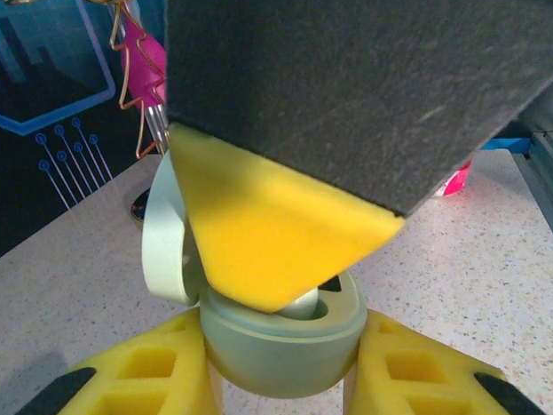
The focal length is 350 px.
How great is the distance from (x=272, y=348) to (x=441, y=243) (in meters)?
0.36

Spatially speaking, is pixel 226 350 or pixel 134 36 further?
pixel 134 36

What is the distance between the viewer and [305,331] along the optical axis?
6.5cm

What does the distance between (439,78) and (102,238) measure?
1.771ft

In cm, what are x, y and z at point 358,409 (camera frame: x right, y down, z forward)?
(1.5, 3.8, 6.5)

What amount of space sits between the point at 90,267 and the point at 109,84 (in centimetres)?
40.5

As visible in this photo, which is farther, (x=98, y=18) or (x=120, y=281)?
(x=98, y=18)

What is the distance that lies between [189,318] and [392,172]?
0.06 m

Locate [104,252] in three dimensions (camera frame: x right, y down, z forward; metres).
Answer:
(-0.235, 0.062, 0.470)

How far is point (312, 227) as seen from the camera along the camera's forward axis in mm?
49

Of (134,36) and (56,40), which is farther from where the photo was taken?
(56,40)

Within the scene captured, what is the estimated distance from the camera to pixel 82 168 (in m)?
0.63

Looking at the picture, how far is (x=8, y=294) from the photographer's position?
425mm

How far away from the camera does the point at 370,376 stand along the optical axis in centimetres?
5.9

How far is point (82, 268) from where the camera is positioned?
446 mm

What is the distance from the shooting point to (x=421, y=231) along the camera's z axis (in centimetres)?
40.0

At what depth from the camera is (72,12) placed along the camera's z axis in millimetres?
598

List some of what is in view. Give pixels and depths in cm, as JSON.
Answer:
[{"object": "pale green charging case", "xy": [278, 351], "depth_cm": 6.4}, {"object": "pale earbud", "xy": [306, 307], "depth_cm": 7.3}]
